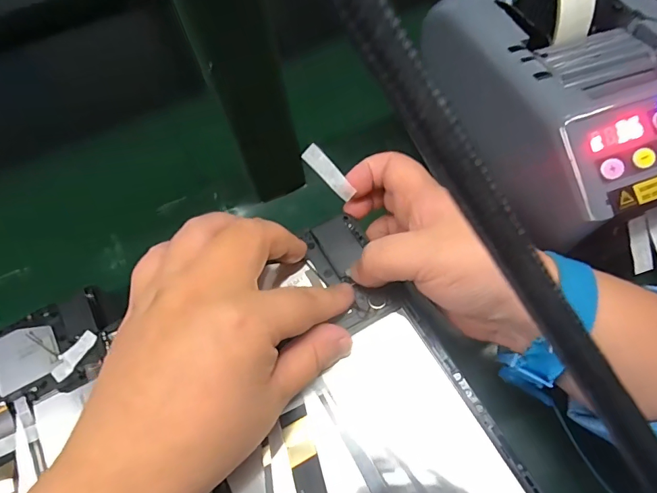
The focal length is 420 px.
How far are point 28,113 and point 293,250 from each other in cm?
110.3

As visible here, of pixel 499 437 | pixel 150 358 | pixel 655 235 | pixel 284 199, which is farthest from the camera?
pixel 284 199

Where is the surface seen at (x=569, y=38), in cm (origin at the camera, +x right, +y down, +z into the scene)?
(13.1, -11.1, 23.2)

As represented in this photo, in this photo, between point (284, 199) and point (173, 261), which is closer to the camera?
point (173, 261)

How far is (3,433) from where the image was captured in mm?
257

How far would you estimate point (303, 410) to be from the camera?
19.3 cm

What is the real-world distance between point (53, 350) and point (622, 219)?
34.8 cm

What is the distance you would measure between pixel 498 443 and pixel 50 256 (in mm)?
1206

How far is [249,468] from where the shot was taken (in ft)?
0.59

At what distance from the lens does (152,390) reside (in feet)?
0.49

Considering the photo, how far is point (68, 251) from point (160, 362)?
45.82 inches

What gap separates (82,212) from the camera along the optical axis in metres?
1.18

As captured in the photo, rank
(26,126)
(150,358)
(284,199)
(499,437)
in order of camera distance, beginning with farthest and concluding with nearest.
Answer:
(26,126) → (284,199) → (499,437) → (150,358)

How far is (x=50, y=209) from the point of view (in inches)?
43.68

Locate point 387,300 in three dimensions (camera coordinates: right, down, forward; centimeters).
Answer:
(3.1, 2.9, 21.4)

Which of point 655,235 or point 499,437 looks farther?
point 655,235

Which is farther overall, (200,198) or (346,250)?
(200,198)

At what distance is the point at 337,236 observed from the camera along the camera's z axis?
236mm

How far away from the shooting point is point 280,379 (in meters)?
0.17

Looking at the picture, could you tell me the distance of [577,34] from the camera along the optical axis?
0.763 ft

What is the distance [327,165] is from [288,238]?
0.05m

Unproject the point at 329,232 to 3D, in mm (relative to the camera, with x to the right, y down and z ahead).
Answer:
(1, -6, 237)
